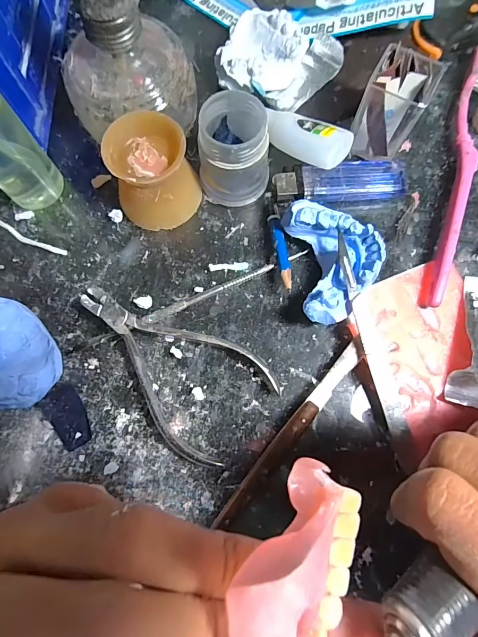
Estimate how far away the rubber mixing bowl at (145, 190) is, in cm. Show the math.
Opposite edges: (131, 112), (170, 230)
True span ≈ 7.4 cm
Span in the image = √((170 - 131)² + (230 - 112)²) = 124 px
Focal length ≈ 360 px
Depth = focal length × true span / span in the image = 360 × 7.4 / 124 = 21.5 cm
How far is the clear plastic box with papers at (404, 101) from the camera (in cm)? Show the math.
Opposite edges: (416, 51), (363, 159)
True span ≈ 7.2 cm
Span in the image = √((416 - 363)² + (159 - 51)²) = 120 px
Depth = focal length × true span / span in the image = 360 × 7.2 / 120 = 21.6 cm
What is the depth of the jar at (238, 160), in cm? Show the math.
Opposite edges: (233, 90), (233, 207)
True span ≈ 6.9 cm
Span in the image = 207 - 90 = 117 px
Depth = focal length × true span / span in the image = 360 × 6.9 / 117 = 21.2 cm
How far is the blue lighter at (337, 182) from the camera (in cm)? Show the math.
Opposite edges: (272, 184), (405, 179)
True span ≈ 8.4 cm
Span in the image = √((405 - 272)² + (184 - 179)²) = 133 px
Depth = focal length × true span / span in the image = 360 × 8.4 / 133 = 22.7 cm
